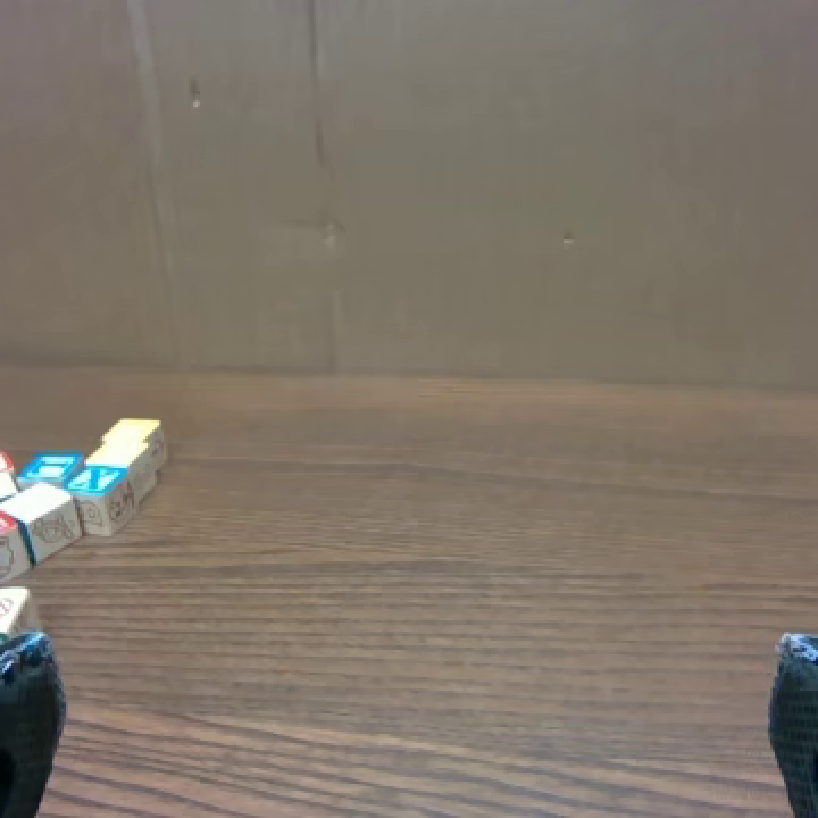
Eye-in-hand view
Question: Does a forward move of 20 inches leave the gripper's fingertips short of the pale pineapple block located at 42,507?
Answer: no

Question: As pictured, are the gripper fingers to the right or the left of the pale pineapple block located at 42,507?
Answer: right

